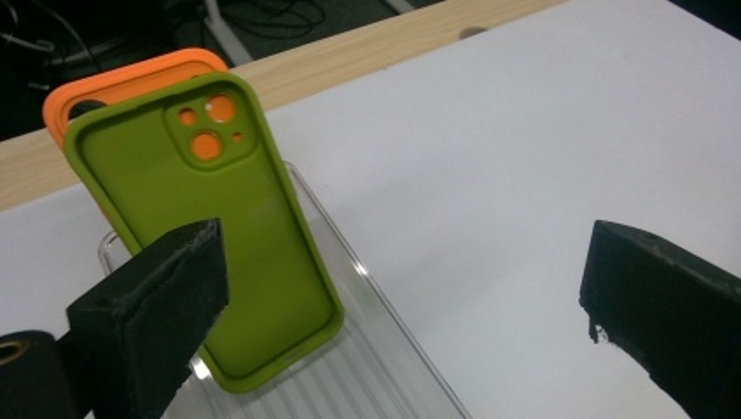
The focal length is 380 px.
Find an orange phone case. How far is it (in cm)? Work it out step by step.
Pixel: (131, 79)
Endpoints: (46, 123), (206, 49)
Size in the image = sqrt((206 - 46)**2 + (123 - 49)**2) = 176 px
Actual size ~ 7.3 cm
Distance = focal length * actual size / size in the image = 380 * 7.3 / 176 = 15.8 cm
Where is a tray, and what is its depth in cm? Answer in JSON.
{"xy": [385, 367], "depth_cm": 22.3}
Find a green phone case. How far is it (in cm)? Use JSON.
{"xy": [257, 243], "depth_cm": 19.4}
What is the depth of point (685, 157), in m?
0.330
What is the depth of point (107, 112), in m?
0.151
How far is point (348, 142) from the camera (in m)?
0.315
